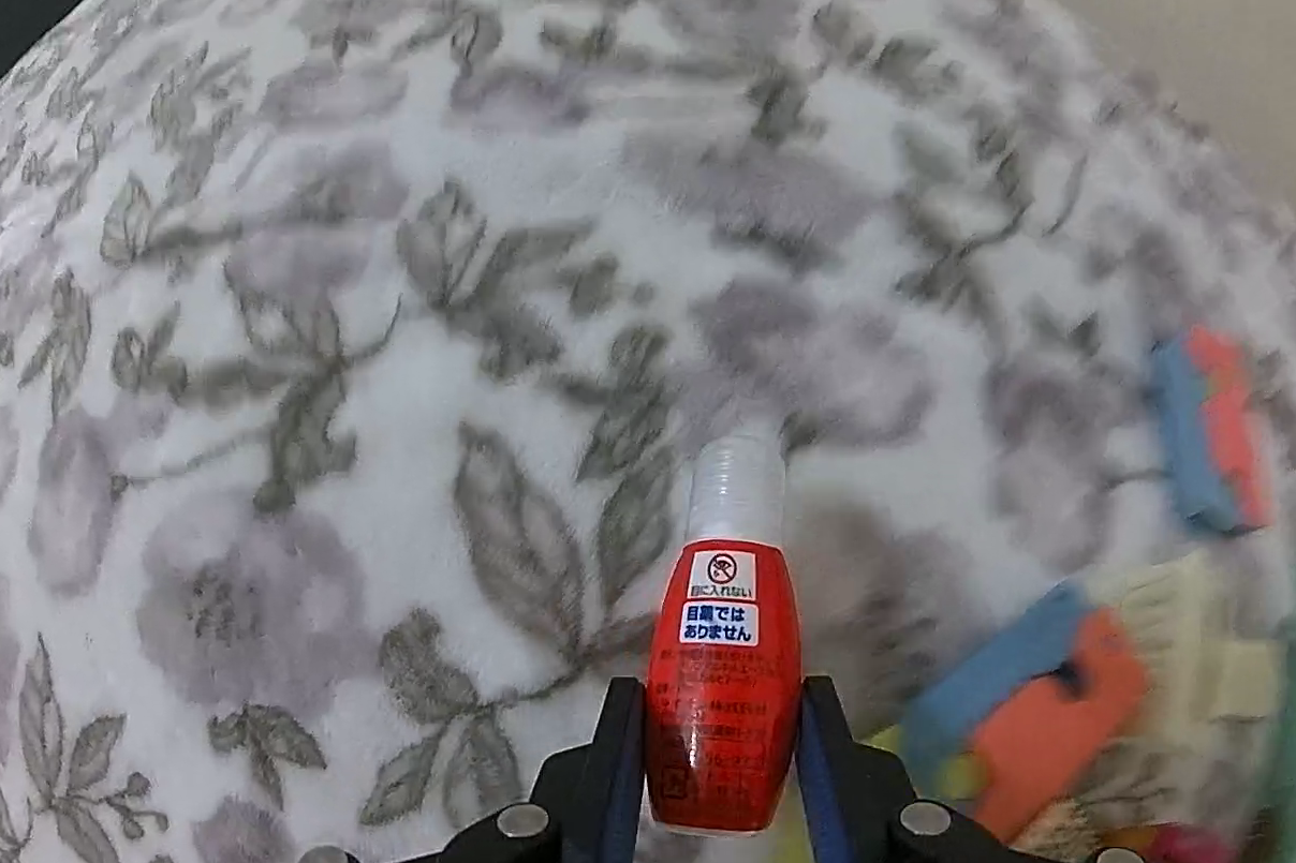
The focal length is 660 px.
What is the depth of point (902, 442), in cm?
16.7
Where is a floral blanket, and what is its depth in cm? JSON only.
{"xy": [289, 329], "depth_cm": 15.0}
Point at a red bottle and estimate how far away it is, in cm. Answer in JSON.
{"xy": [720, 683], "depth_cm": 10.8}
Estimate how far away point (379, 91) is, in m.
0.175
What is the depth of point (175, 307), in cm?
14.6
